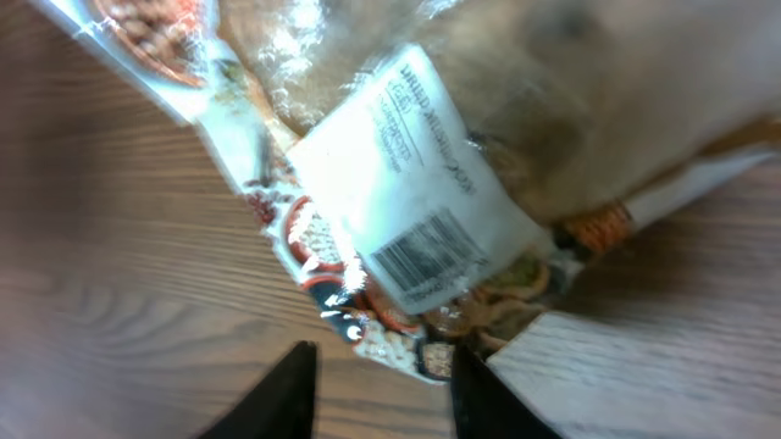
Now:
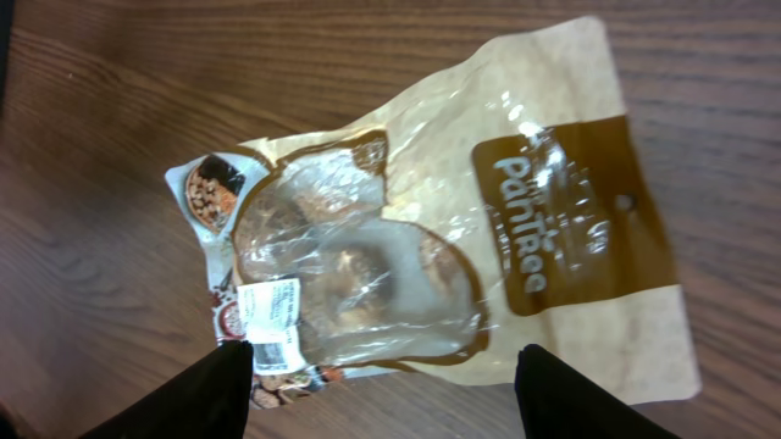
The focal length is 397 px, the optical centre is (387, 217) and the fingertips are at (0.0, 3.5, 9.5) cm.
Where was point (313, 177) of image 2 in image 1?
out of view
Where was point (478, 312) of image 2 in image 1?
out of view
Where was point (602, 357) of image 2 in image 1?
out of view
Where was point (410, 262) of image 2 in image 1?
out of view
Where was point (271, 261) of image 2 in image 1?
[337, 39]
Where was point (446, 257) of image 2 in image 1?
out of view
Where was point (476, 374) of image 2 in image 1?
out of view
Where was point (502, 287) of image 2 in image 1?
out of view
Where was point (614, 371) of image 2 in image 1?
out of view
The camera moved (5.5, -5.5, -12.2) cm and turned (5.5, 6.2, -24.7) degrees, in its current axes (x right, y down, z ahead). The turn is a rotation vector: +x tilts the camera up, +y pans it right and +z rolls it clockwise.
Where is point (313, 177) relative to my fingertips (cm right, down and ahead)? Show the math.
Same point in image 1: out of view, so can't triangulate
Estimated depth ≈ 19.3 cm
Right of the camera = (x - centre x) × depth / focal length = (313 - 387) × 19.3 / 397 = -3.6 cm
Down from the camera = (y - centre y) × depth / focal length = (177 - 217) × 19.3 / 397 = -1.9 cm
From the fingertips = (right, down, depth) - fingertips = (-3.6, -1.9, 19.3) - (0.0, 3.5, 9.5) = (-3.6, -5.4, 9.8) cm
Between the fingers? no
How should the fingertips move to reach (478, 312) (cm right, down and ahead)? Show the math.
Same point in image 1: out of view, so can't triangulate
Estimated depth ≈ 15.4 cm
Right of the camera = (x - centre x) × depth / focal length = (478 - 387) × 15.4 / 397 = 3.5 cm
Down from the camera = (y - centre y) × depth / focal length = (312 - 217) × 15.4 / 397 = 3.7 cm
From the fingertips = (right, down, depth) - fingertips = (3.5, 3.7, 15.4) - (0.0, 3.5, 9.5) = (3.5, 0.2, 5.9) cm
Between the fingers? no
